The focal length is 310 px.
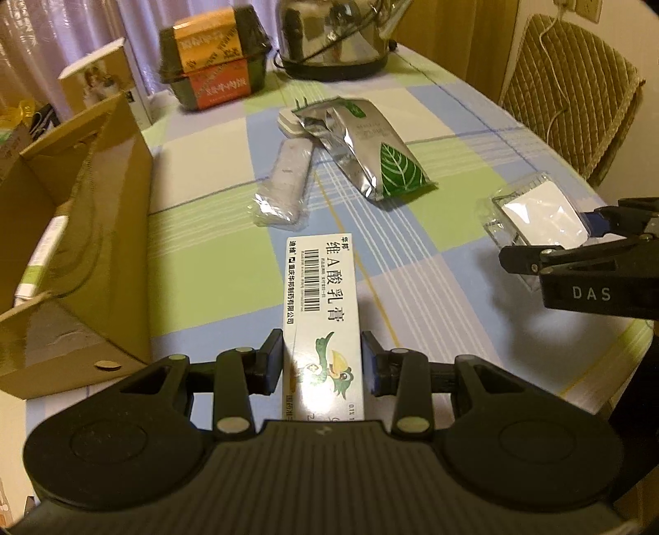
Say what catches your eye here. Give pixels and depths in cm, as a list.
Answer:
- open brown cardboard box (82, 231): 17.2 cm

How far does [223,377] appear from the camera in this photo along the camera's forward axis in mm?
81

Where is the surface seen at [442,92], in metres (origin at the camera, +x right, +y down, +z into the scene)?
(0.218, -0.312, 0.467)

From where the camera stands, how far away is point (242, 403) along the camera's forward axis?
2.73 inches

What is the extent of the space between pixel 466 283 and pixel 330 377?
17.5 centimetres

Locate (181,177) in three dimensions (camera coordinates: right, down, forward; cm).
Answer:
(-19.0, -11.6, 37.0)

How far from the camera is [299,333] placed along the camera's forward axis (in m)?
0.146

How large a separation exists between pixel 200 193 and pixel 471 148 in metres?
0.360

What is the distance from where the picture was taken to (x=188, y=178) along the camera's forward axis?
1.202ft

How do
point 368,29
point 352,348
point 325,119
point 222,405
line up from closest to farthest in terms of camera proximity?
point 222,405
point 352,348
point 325,119
point 368,29

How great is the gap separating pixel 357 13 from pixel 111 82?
43.9 cm

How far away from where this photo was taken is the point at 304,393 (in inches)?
5.14

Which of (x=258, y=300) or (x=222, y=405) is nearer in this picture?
(x=222, y=405)

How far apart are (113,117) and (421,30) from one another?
0.778 metres

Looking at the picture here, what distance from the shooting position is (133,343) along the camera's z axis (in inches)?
8.16

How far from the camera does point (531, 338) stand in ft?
0.703

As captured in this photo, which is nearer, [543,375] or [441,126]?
[543,375]

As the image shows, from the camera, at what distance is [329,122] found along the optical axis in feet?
1.065
